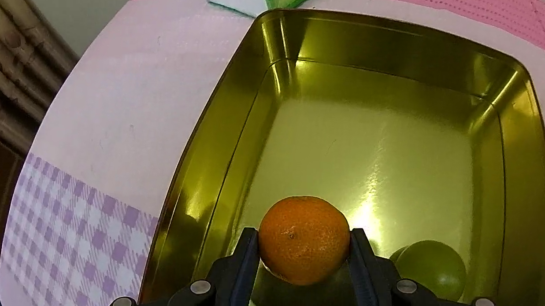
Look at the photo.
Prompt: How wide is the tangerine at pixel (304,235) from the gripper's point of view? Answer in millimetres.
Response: 39 millimetres or so.

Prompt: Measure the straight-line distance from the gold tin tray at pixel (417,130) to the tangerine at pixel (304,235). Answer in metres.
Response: About 0.101 metres, straight-line.

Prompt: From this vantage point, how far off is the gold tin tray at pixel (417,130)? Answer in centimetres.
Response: The depth is 15.9 centimetres.

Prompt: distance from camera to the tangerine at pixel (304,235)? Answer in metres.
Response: I'd estimate 0.107 metres.

